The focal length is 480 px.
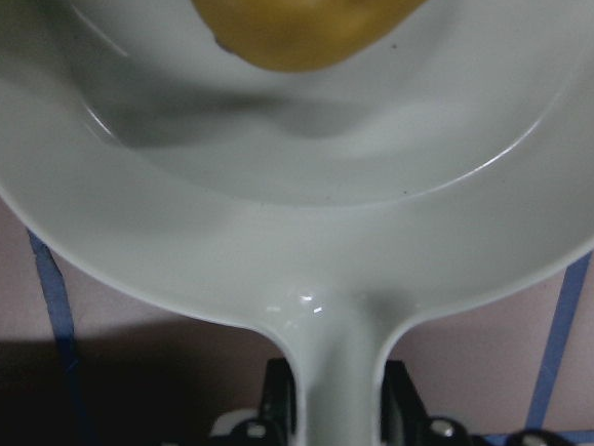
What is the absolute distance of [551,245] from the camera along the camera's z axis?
147mm

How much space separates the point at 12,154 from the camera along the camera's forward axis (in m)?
0.142

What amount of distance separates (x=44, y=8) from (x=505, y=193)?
17.4 centimetres

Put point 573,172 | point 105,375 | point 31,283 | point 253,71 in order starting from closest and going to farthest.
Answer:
1. point 573,172
2. point 253,71
3. point 31,283
4. point 105,375

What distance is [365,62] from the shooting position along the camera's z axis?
17.9 centimetres

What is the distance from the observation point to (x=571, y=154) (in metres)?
0.162

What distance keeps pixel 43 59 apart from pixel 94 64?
17mm

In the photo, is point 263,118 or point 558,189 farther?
point 263,118

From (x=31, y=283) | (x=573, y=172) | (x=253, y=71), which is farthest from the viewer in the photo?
(x=31, y=283)

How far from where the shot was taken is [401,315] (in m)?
0.148

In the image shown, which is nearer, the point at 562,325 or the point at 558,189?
the point at 558,189

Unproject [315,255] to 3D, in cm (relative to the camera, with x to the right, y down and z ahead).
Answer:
(0.7, 1.2, 17.5)

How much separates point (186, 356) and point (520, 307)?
6.45 inches

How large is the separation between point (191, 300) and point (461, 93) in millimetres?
127

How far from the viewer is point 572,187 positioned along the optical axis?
15.6 centimetres

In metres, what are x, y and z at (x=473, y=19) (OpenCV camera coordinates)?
(0.065, -0.075, 0.174)

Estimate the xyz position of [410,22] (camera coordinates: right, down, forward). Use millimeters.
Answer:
(42, -74, 174)

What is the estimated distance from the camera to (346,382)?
0.144 metres

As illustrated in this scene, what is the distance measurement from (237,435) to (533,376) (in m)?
0.195

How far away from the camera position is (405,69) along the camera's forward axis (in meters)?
0.181

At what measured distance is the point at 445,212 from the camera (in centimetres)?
18.1

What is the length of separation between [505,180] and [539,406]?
0.148 meters

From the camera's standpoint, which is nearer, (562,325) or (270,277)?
(270,277)
